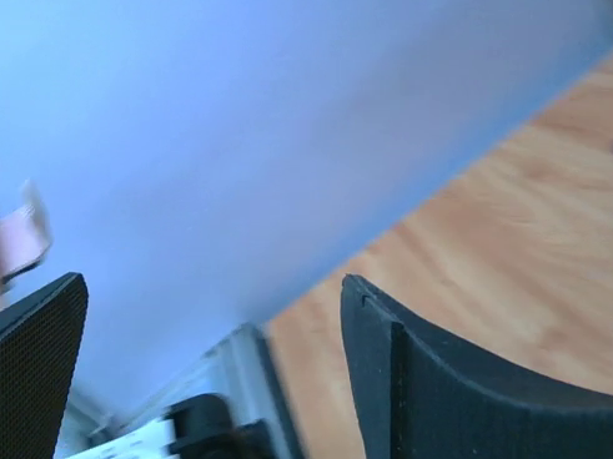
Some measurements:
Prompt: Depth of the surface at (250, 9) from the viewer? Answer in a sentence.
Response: The range from the camera to the surface at (250, 9) is 27.4 inches.

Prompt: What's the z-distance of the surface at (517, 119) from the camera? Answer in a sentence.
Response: The distance between the lens and the surface at (517, 119) is 33.8 inches.

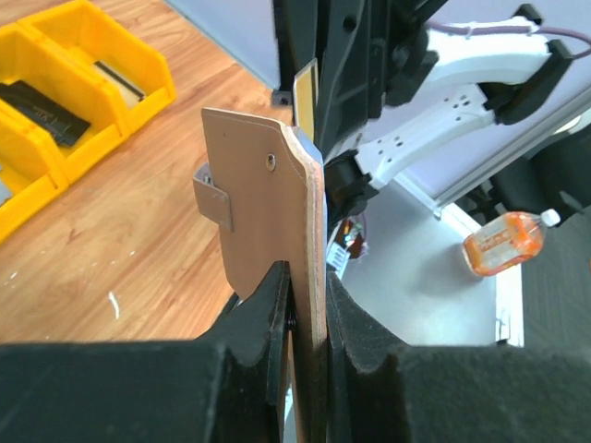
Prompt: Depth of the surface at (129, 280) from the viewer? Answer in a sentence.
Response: The range from the camera to the surface at (129, 280) is 19.6 inches.

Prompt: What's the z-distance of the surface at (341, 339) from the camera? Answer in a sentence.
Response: The distance between the lens and the surface at (341, 339) is 3.3 inches.

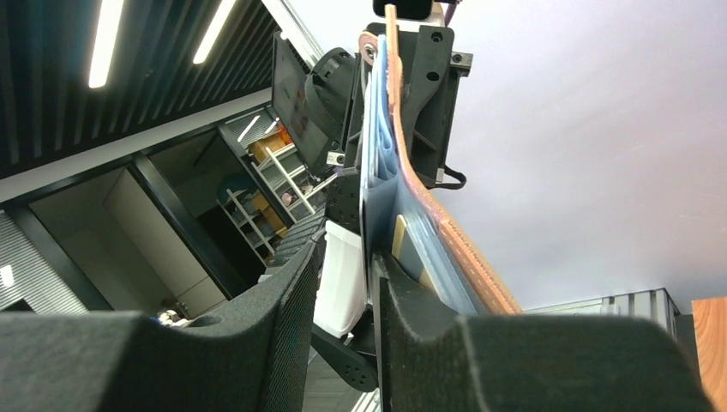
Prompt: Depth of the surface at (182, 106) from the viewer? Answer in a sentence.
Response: The range from the camera to the surface at (182, 106) is 157.6 inches.

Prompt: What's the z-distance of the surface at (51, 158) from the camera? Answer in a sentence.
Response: The distance between the lens and the surface at (51, 158) is 127.7 inches.

